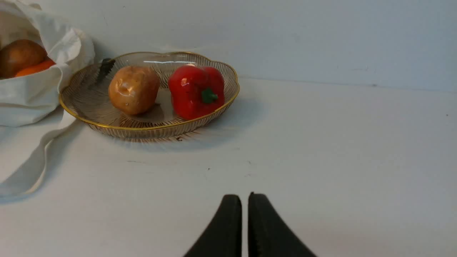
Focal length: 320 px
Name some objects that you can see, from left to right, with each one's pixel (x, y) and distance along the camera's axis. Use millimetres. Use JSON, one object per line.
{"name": "brown potato", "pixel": [19, 55], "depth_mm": 510}
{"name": "white cloth bag", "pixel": [25, 100], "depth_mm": 423}
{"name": "orange carrot", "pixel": [44, 65], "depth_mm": 516}
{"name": "glass bowl with gold rim", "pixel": [85, 97], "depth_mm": 472}
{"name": "brown potato", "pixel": [133, 90], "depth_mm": 420}
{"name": "red bell pepper", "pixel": [196, 92], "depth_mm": 416}

